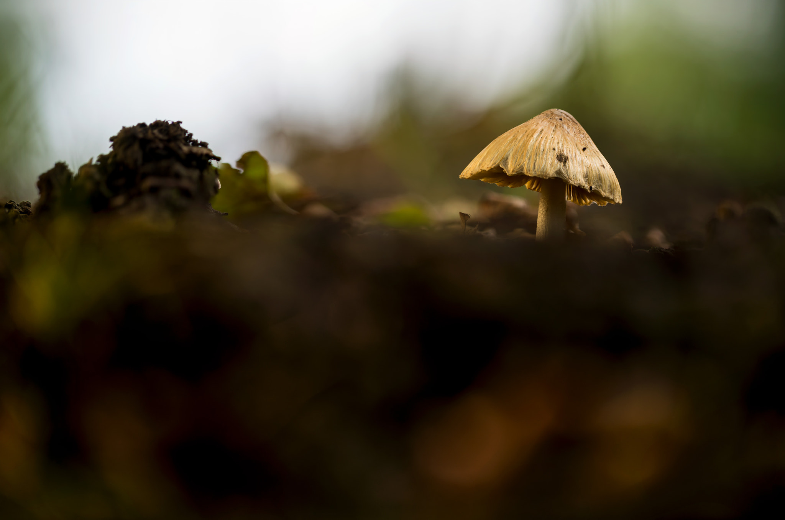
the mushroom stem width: 0.7 cm
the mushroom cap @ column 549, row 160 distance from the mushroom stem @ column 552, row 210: 1.6 cm
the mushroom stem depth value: 11.0 cm
